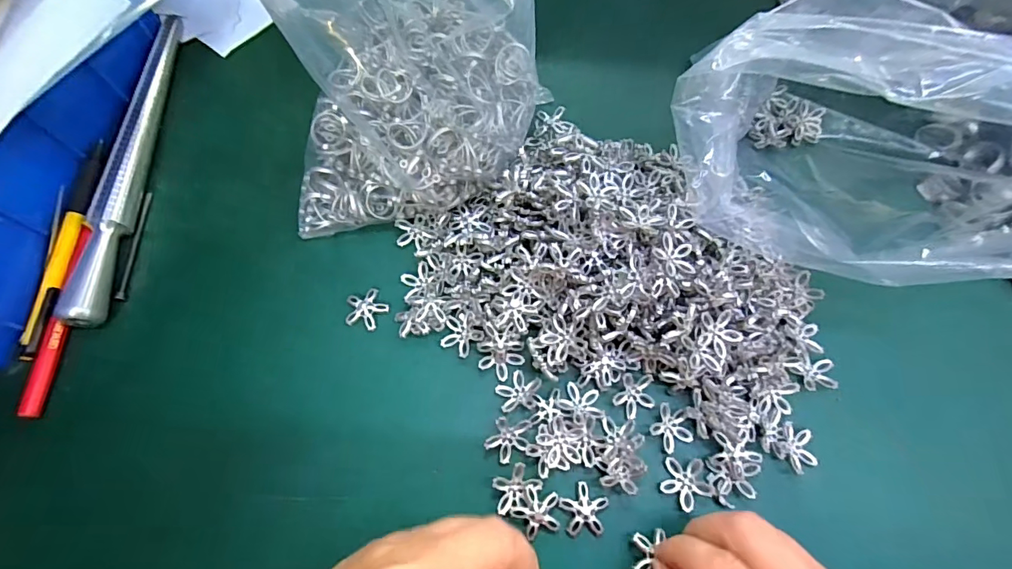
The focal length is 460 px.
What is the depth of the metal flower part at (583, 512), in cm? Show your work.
Edge pixels: (578, 481), (578, 534)
True size ≈ 2.7 cm
Size in pixels = 534 - 481 = 53 px
Distance = focal length * true size / size in pixels = 460 * 2.7 / 53 = 23.4 cm
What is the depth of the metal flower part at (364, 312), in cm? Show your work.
Edge pixels: (348, 304), (388, 305)
True size ≈ 2.4 cm
Size in pixels = sqrt((388 - 348)^2 + (305 - 304)^2) = 40 px
Distance = focal length * true size / size in pixels = 460 * 2.4 / 40 = 27.6 cm
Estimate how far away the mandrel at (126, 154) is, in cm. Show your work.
Edge pixels: (178, 17), (76, 327)
True size ≈ 21.2 cm
Size in pixels = sqrt((178 - 76)^2 + (327 - 17)^2) = 326 px
Distance = focal length * true size / size in pixels = 460 * 21.2 / 326 = 29.9 cm
